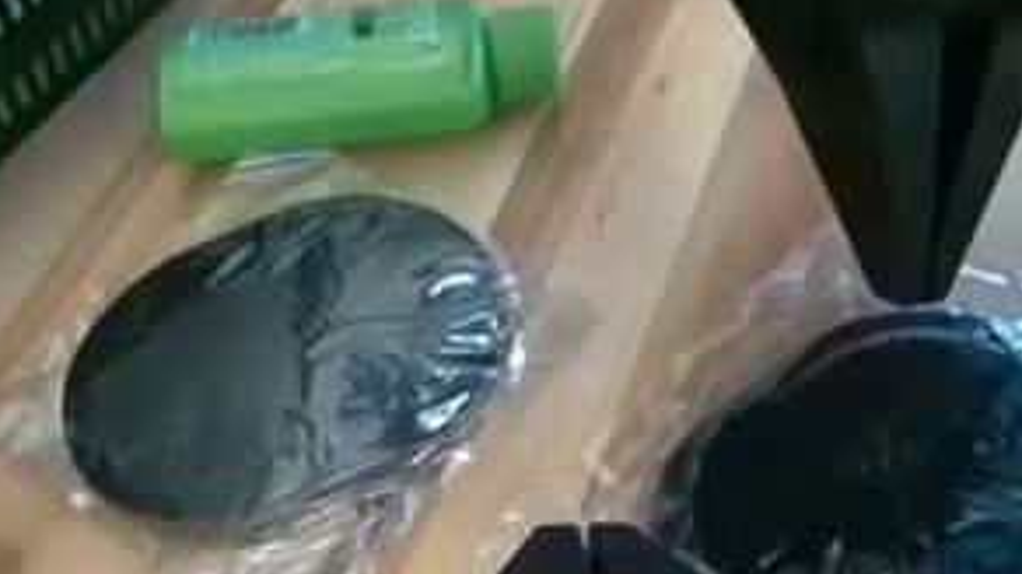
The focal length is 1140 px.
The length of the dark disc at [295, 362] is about 10 cm.
